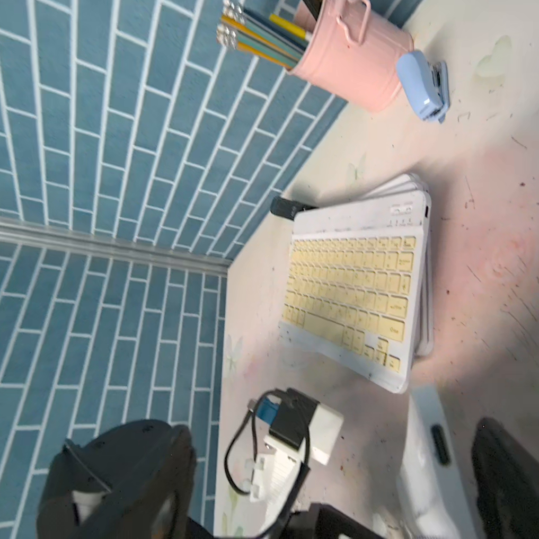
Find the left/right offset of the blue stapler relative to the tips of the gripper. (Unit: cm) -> right: 8.7
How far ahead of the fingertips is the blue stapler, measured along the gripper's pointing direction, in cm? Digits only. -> 28.2
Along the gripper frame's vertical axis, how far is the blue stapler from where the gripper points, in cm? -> up: 5.9
